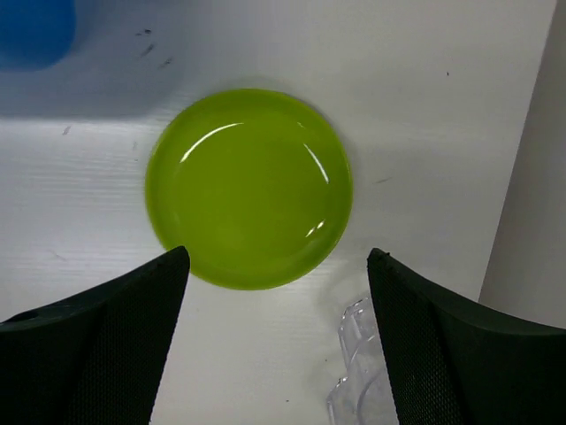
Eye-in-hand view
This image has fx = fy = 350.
Is the spot at column 183, row 288 more in the foreground than the spot at column 413, row 65? -> yes
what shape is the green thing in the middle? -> It's round, like a flat disc with a slightly raised rim.
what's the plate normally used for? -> Serving or eating food
What depth does the camera see the spot at column 377, row 178 at? Answer in a sentence. -> Along the camera's viewing axis, the spot at column 377, row 178 is 27.6 cm out.
Determine the distance from the spot at column 183, row 288 to the spot @ column 35, row 31. Answer in a sentence. -> The 3D distance between the spot at column 183, row 288 and the spot @ column 35, row 31 comes to 19.5 cm.
depth check: the spot @ column 35, row 31 vs the spot at column 412, row 72, which is farther
Answer in a sentence. -> Given the spot @ column 35, row 31 and the spot at column 412, row 72, the farther one from the lens is the spot at column 412, row 72.
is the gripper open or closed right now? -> The gripper is open, with a wide gap between its two fingers.
